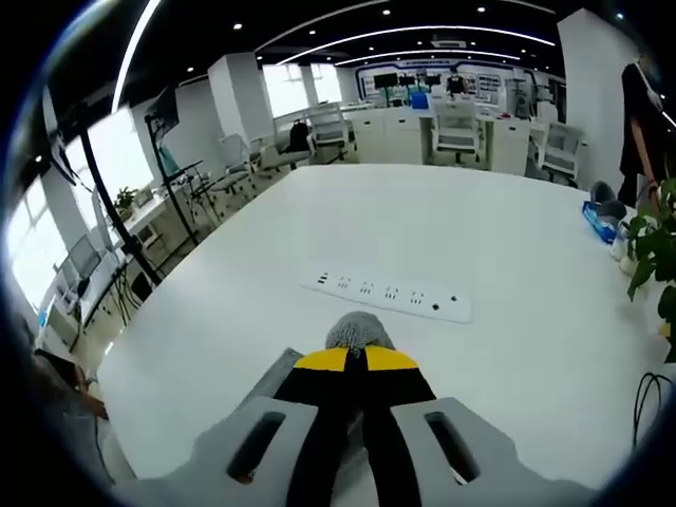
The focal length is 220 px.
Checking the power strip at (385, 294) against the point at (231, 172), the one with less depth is the power strip at (385, 294).
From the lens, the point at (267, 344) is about 31cm away.
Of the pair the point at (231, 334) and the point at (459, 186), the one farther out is the point at (459, 186).
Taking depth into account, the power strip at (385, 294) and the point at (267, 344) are 21cm apart.
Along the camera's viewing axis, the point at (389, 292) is 36cm out.
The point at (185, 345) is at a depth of 32cm.
